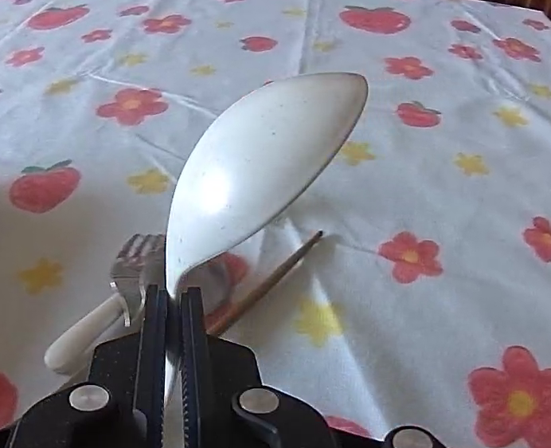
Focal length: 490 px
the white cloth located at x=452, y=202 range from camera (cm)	28.9
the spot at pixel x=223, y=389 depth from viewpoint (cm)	8.8
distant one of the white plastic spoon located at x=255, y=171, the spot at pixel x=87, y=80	spot at pixel x=87, y=80
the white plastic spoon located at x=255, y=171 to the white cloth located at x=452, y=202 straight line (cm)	20.5
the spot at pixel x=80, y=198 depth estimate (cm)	28.8
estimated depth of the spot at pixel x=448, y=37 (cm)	46.6
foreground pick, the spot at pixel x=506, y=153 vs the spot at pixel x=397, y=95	spot at pixel x=506, y=153
